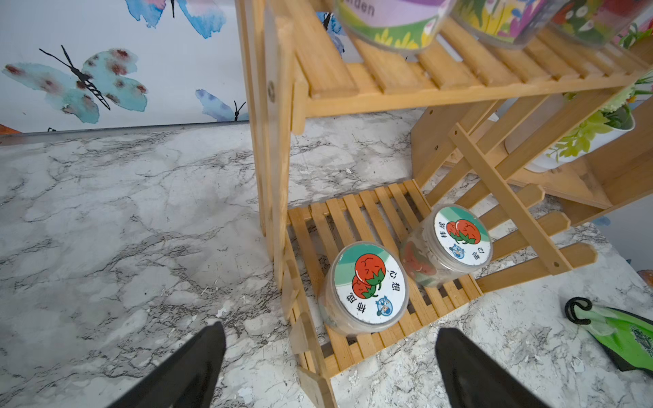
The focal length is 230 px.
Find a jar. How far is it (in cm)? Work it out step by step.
Position in the image: (364, 293)
Edges: (327, 273), (405, 310)
Size in the image = √((405 - 327)² + (310 - 273)²) = 86 px
Real size ≈ 8.2 cm
Distance = focal length · real size / size in the image = 230 · 8.2 / 86 = 21.9 cm
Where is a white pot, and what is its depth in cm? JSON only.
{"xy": [542, 163], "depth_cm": 39.8}
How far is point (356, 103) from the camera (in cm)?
8.8
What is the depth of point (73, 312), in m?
0.25
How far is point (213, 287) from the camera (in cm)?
29.5
